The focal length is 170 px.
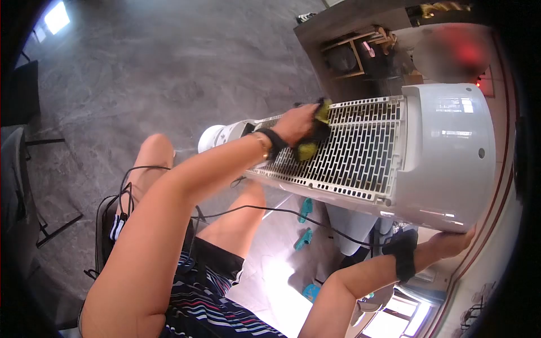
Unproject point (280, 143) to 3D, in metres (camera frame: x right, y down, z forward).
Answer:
(0.031, -0.033, 0.310)

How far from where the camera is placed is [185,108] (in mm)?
852

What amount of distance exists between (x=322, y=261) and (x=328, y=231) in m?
0.378

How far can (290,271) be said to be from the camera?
4.512 ft

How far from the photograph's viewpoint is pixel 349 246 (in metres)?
1.319

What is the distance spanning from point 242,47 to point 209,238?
1127 mm

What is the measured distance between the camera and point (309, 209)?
137.2 cm

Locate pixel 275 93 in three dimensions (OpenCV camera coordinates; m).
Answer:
(0.092, -0.481, 1.150)

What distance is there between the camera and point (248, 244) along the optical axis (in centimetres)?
51.1

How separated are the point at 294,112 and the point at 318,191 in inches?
6.54

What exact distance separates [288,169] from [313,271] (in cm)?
167.2

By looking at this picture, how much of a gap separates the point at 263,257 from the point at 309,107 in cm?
122.2

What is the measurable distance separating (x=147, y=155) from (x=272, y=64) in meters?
1.059

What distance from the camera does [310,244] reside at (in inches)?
57.13

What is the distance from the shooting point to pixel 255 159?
295 millimetres

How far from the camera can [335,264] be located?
1.668 metres

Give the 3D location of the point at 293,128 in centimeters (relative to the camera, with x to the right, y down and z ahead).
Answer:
(5.9, -6.2, 32.3)

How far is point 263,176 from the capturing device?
1.537ft
